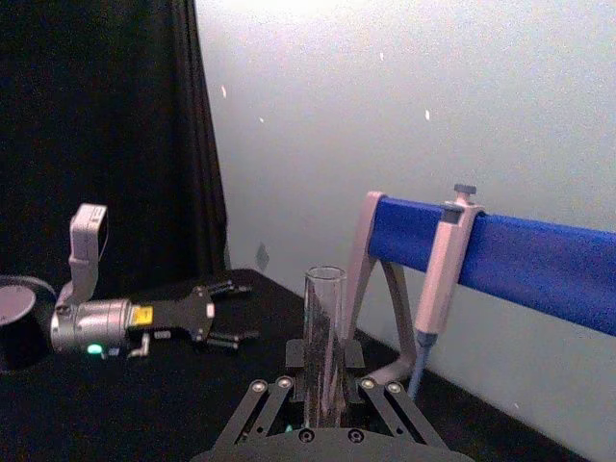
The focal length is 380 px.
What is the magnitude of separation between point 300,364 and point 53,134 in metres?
0.969

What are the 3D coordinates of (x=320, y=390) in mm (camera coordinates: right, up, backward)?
(6, -59, -141)

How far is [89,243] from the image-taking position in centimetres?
35.0

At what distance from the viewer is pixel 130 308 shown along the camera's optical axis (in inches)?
17.53

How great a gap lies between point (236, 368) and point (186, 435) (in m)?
0.139

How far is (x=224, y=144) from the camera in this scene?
1.006m

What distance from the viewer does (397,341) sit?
611mm

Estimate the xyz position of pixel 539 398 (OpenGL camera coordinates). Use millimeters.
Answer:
(271, -194, -435)

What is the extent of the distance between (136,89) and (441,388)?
0.944 metres

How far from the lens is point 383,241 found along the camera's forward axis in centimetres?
42.9

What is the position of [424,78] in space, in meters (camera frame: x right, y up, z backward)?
(0.154, 0.198, -0.487)

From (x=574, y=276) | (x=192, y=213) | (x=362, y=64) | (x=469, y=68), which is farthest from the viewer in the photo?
(x=192, y=213)

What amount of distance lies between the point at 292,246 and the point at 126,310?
0.435 m

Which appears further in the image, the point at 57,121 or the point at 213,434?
the point at 57,121

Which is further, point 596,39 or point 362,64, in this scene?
point 362,64

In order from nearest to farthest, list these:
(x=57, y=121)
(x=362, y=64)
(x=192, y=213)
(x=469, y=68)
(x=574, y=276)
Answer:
(x=574, y=276) < (x=469, y=68) < (x=362, y=64) < (x=57, y=121) < (x=192, y=213)

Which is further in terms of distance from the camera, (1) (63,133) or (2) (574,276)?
(1) (63,133)

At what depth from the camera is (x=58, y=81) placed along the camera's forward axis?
854 millimetres

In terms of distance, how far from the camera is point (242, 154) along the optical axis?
935mm

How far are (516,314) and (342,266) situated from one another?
316 mm

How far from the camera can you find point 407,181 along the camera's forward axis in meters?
0.541

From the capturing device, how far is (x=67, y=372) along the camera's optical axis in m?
0.578

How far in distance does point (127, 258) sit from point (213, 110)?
46.3cm
